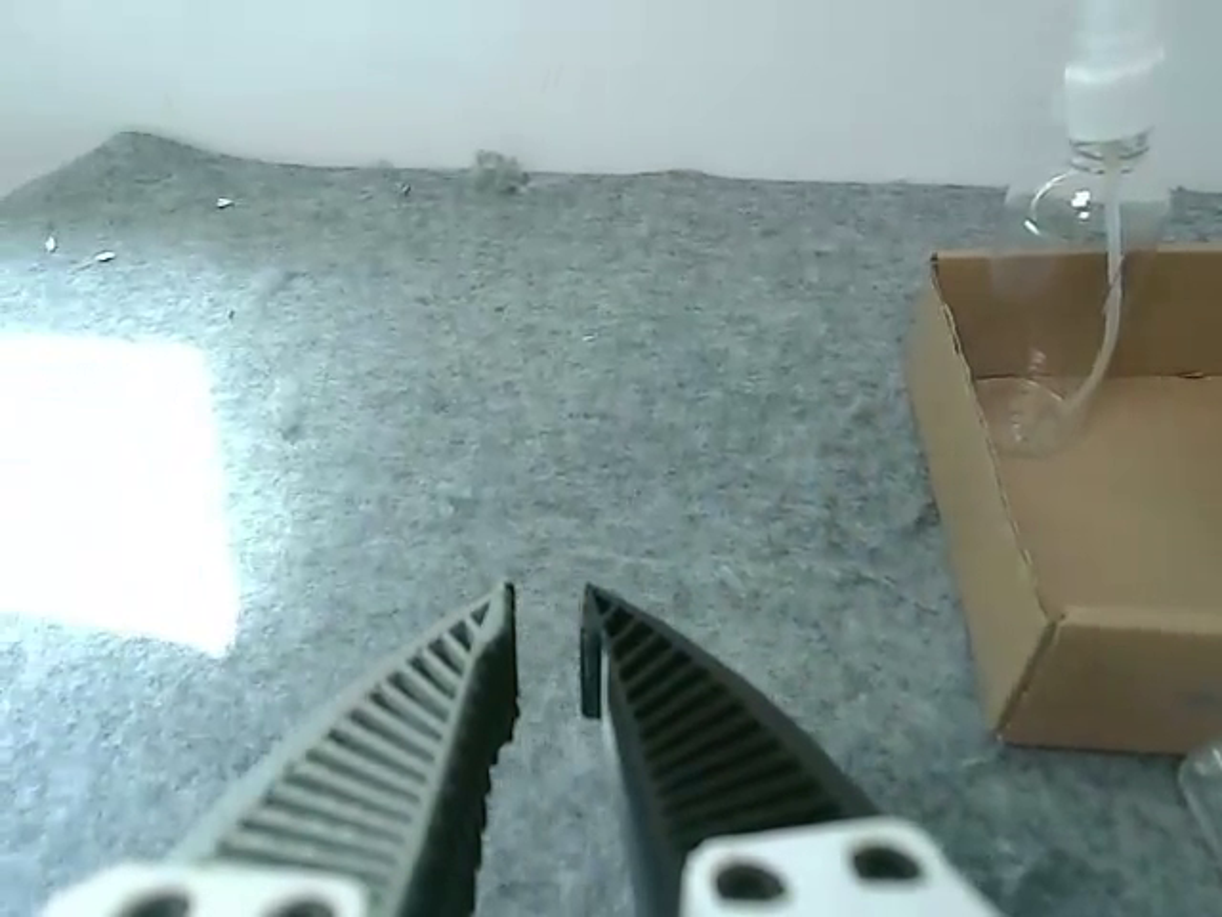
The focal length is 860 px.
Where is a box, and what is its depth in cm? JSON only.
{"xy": [993, 497], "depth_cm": 22.4}
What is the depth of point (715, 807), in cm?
8.4
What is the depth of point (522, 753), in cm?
23.1
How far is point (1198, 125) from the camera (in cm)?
39.5
